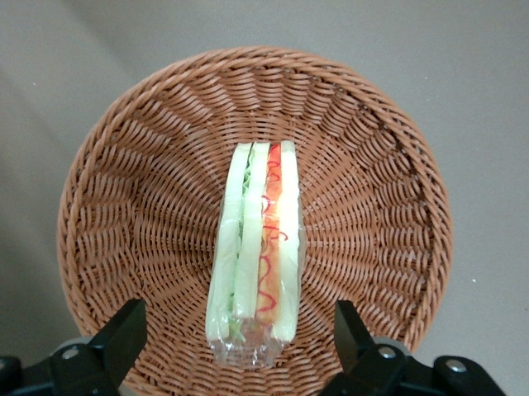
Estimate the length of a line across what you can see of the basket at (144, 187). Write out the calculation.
True size ~ 28.9 cm
Opposite edges: (58, 221), (450, 221)
Apparent size = 450 - 58 = 392 px
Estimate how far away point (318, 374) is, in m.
0.271
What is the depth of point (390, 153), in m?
0.246
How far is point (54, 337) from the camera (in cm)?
29.7
